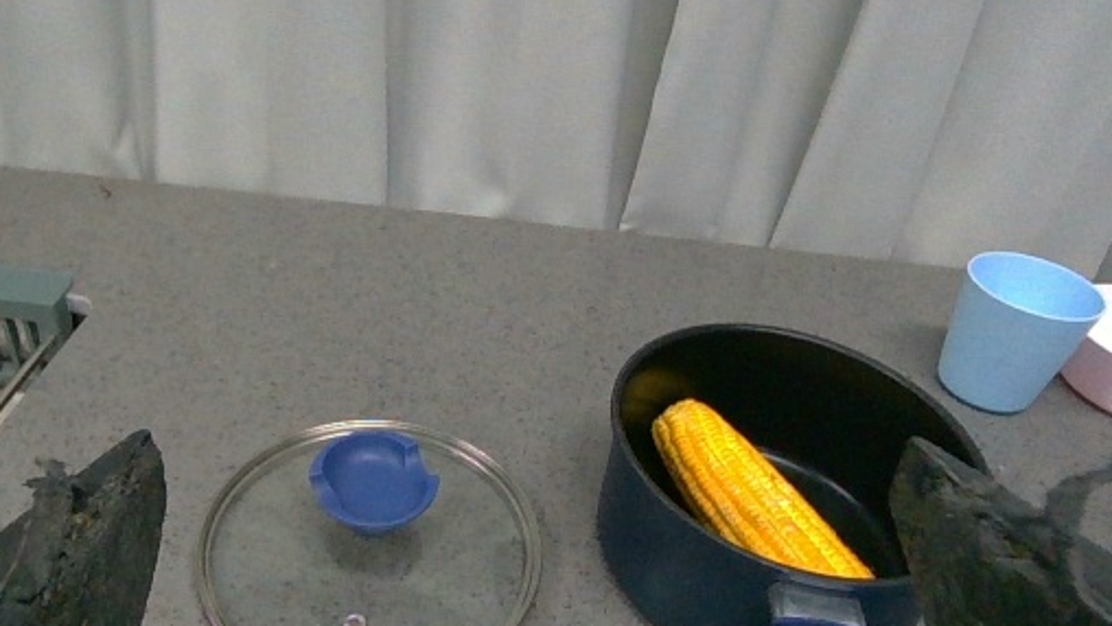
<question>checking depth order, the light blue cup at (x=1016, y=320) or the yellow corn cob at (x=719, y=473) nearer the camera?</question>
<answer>the yellow corn cob</answer>
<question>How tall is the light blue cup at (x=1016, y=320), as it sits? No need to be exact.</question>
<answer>8 cm</answer>
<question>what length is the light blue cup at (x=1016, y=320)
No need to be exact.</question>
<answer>10 cm</answer>
